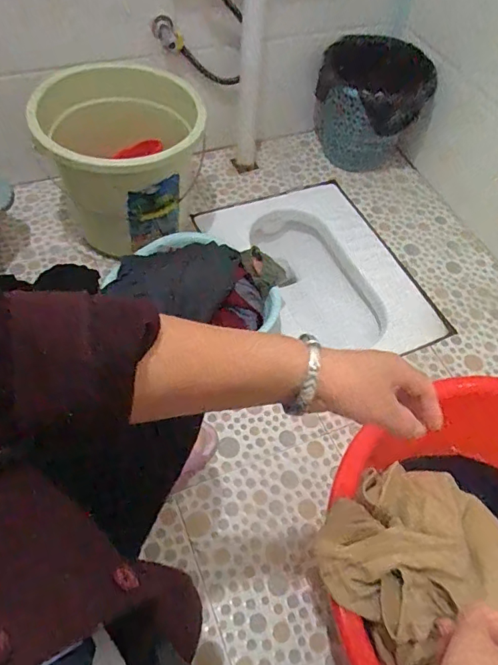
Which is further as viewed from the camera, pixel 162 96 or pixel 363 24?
pixel 363 24

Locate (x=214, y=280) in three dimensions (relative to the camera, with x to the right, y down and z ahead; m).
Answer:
(-0.065, -0.098, 0.898)

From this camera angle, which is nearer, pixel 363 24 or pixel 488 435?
pixel 488 435

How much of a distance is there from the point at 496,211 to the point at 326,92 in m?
0.523

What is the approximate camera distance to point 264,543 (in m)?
0.769

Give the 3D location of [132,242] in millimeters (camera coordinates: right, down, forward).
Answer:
(-253, -196, 1028)

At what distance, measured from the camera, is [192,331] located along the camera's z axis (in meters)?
0.317

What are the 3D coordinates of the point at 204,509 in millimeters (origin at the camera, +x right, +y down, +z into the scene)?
(-74, 292, 782)

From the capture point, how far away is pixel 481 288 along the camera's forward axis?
3.554 ft

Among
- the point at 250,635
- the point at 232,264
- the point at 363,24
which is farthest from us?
the point at 363,24

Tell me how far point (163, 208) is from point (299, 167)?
48.7 cm

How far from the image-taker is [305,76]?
1.195 metres

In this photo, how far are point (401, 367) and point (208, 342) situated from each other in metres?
0.153

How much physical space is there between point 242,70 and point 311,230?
41.8 centimetres

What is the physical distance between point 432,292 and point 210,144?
2.298 feet

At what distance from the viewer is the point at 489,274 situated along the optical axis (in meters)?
1.104

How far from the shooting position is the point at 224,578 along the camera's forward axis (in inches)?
28.82

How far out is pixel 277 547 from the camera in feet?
2.511

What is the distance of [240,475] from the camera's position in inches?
32.29

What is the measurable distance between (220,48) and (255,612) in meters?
1.133

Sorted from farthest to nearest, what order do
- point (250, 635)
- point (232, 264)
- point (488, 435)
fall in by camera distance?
1. point (232, 264)
2. point (488, 435)
3. point (250, 635)

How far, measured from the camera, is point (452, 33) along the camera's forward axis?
1089 millimetres
